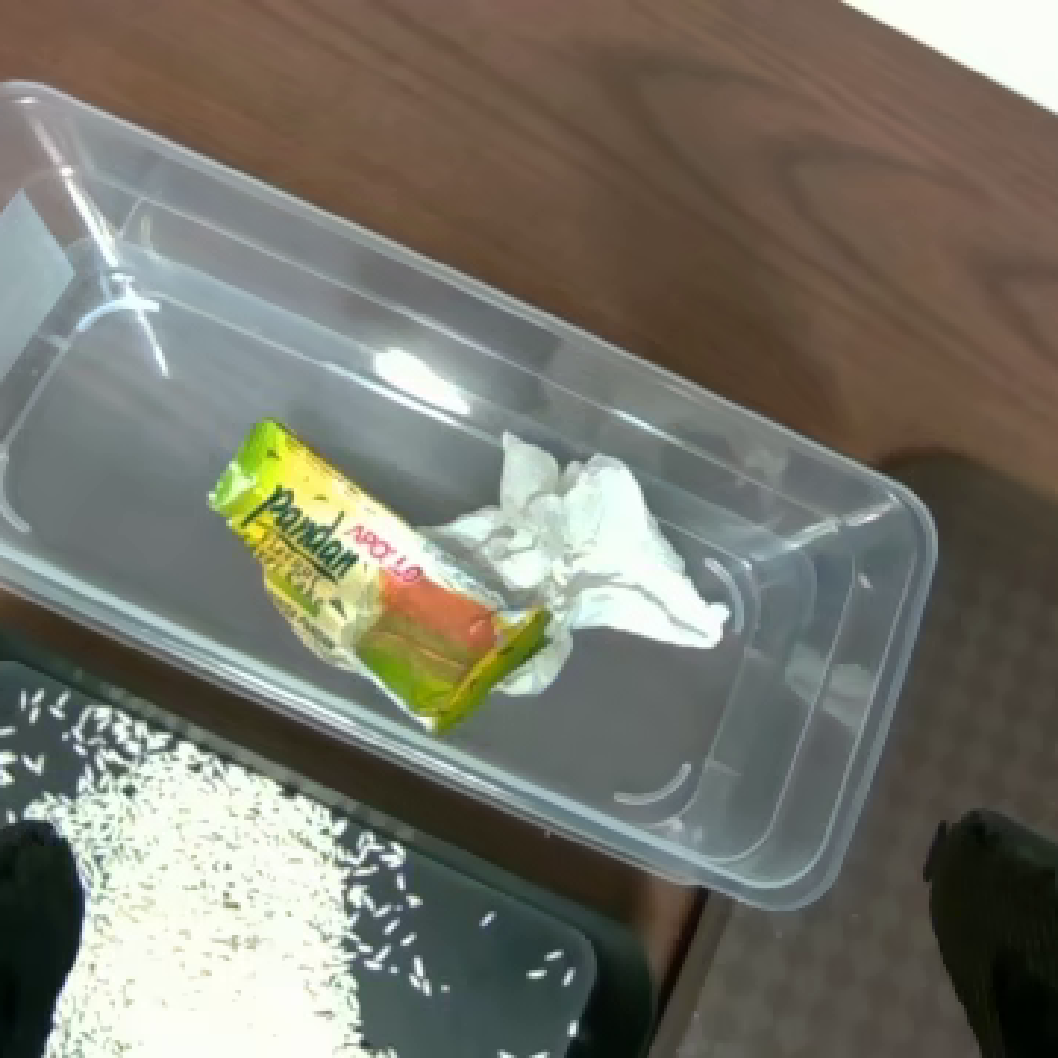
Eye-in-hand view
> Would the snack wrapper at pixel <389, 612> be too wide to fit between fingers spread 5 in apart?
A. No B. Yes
A
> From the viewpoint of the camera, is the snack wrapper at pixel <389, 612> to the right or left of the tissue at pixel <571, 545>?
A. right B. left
B
